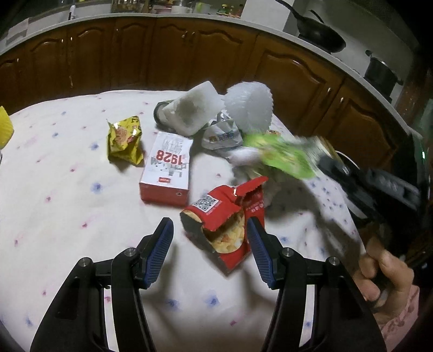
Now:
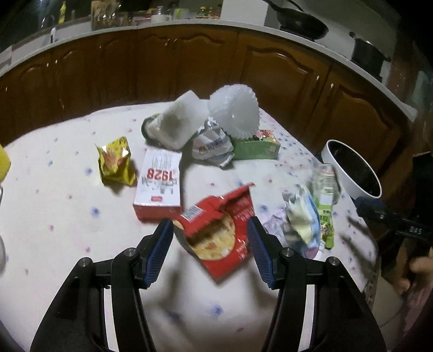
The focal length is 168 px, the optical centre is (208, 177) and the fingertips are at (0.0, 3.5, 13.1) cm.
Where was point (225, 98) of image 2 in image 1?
[244, 92]
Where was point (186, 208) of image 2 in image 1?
[193, 194]
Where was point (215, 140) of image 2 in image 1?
[227, 132]
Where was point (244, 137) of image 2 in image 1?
[254, 133]
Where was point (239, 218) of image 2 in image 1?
[249, 210]
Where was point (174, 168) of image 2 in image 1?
[184, 152]
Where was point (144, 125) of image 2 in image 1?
[156, 109]
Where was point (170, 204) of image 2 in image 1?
[177, 186]
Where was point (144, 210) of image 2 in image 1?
[150, 190]
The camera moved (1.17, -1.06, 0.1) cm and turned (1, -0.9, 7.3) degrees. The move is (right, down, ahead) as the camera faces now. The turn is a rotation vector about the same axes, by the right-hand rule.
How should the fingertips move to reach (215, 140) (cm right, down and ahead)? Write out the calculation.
Match in image 1: (227, 132)
Lens distortion: small
Corrected for the turn = (227, 132) rotated by (-1, 0.9, -7.3) degrees = (224, 133)
Parallax in x = 224 - 215 = 9 px, too small to triangulate
Depth by eye: about 21.3 cm
Right of the camera: about 1.0 cm
Down from the camera: about -4.9 cm
From the fingertips = (right, down, depth) - fingertips = (1.0, -4.9, 21.3) - (0.0, 3.5, 13.1) = (1.0, -8.4, 8.2) cm
Between the fingers? no
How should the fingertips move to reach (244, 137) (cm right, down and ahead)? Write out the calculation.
Match in image 1: (254, 133)
Lens distortion: small
Corrected for the turn = (254, 133) rotated by (-1, 0.9, -7.3) degrees = (251, 130)
Parallax in x = 251 - 244 = 7 px, too small to triangulate
Depth by eye: about 23.9 cm
Right of the camera: about 5.3 cm
Down from the camera: about -6.0 cm
From the fingertips = (right, down, depth) - fingertips = (5.3, -6.0, 23.9) - (0.0, 3.5, 13.1) = (5.3, -9.5, 10.8) cm
Between the fingers? no
